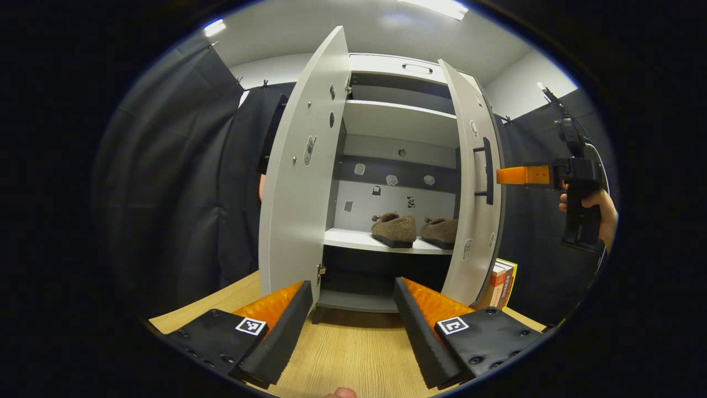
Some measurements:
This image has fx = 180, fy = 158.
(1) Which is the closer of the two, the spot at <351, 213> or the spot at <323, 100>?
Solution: The spot at <323, 100>.
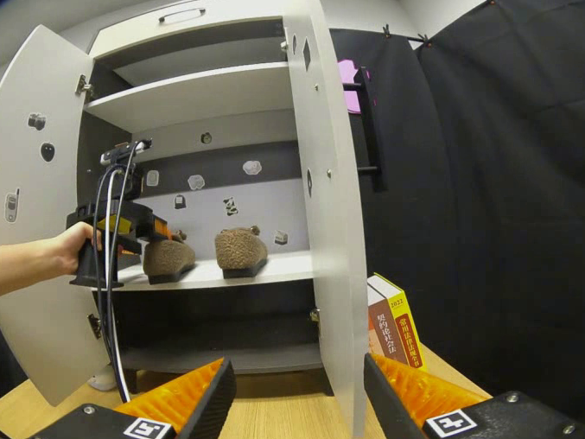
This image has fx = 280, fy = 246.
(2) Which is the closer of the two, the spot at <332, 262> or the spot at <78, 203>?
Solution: The spot at <332, 262>.
